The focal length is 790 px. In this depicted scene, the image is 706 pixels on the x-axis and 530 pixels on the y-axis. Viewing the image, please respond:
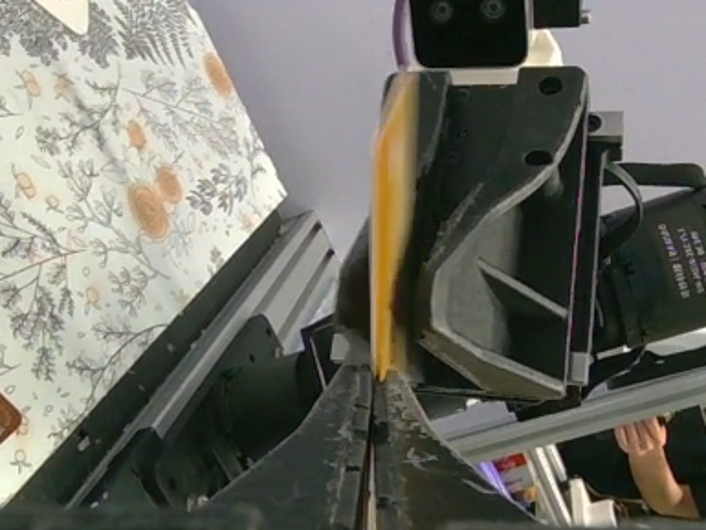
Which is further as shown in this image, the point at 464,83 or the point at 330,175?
the point at 330,175

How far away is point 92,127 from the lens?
0.490 metres

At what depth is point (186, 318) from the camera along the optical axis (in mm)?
517

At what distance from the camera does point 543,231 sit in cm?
22.3

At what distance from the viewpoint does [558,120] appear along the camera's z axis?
226 mm

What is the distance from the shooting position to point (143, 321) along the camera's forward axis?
0.471 m

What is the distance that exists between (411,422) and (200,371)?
1.316ft

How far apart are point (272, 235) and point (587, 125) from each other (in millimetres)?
470

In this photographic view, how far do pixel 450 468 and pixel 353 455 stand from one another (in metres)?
0.013

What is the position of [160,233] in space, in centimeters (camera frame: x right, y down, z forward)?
(-12.5, -2.0, 52.1)

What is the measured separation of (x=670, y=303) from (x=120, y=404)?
0.287 m

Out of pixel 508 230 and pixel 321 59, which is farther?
pixel 321 59

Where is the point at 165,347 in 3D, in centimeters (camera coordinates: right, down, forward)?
(-11.4, 5.1, 48.7)

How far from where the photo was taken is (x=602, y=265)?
0.302m

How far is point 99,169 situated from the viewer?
0.483 meters

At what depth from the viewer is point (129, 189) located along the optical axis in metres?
0.502

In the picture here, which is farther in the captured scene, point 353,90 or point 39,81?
point 353,90
